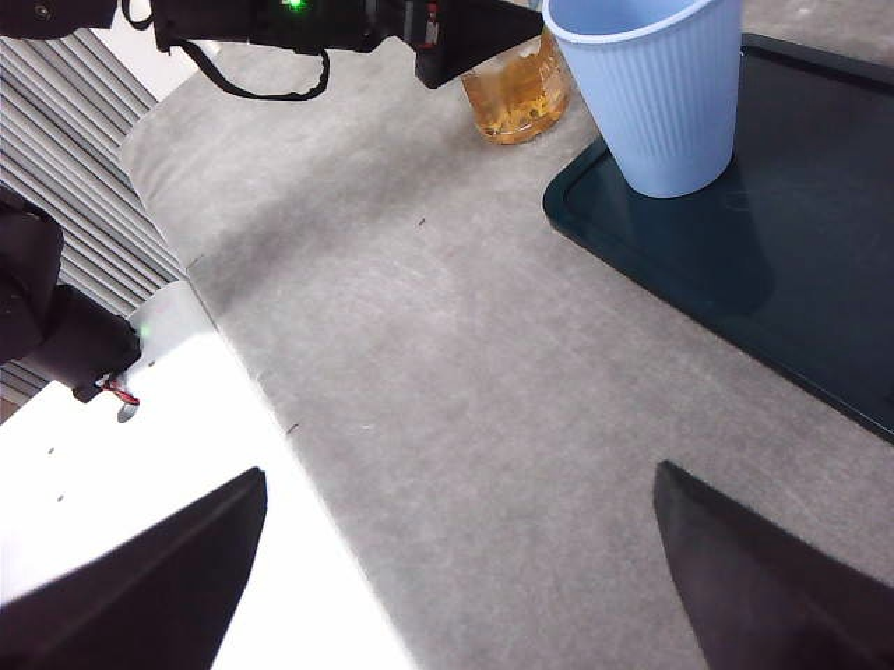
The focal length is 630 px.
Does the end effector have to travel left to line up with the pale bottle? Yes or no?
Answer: no
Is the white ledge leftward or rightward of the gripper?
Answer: left
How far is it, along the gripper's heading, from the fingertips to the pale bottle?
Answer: 30.9cm
